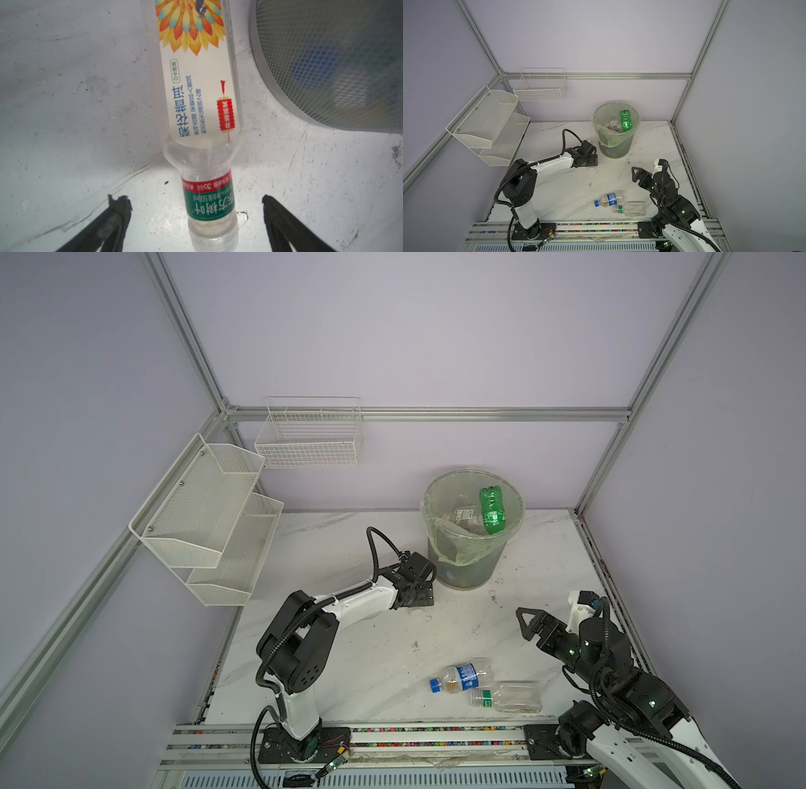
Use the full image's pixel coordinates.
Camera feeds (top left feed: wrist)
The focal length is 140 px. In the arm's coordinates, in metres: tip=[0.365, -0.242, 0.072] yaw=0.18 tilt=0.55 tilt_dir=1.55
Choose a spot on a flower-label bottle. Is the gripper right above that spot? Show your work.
Flower-label bottle: pixel (196, 91)
Spot straight below the gripper: (198, 201)
Gap right in the picture: about -0.004 m
Gap up in the picture: about 0.067 m
Picture right, in the arm's axes = (cos(yaw), sin(yaw)) = (cos(0.18), sin(0.18)) = (0.984, 0.179)
Picture up, in the arm's axes = (-sin(yaw), cos(yaw)) = (-0.179, 0.984)
Move = gap right * picture right + gap up * picture up = -0.004 * (0.984, 0.179) + 0.067 * (-0.179, 0.984) = (-0.016, 0.065) m
New position = tip + move = (0.365, -0.242) + (-0.016, 0.065) = (0.349, -0.177) m
Length of the move = sqrt((-0.016)^2 + 0.065^2) = 0.067 m
Lined up (within 0.02 m)? 0.067 >= 0.02, so no
